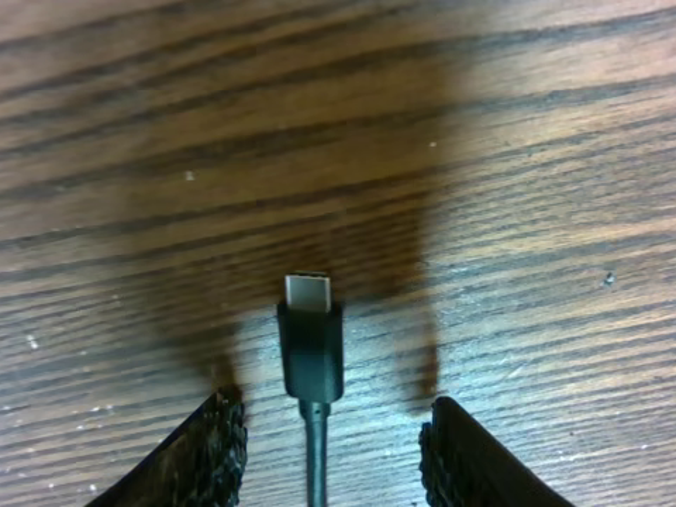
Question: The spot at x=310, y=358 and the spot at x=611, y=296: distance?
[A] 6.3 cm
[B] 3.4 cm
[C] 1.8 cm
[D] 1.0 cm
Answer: A

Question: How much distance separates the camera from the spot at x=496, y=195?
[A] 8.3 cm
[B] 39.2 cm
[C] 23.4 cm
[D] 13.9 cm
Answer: A

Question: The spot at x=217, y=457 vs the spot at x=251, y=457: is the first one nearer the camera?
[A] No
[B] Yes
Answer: B

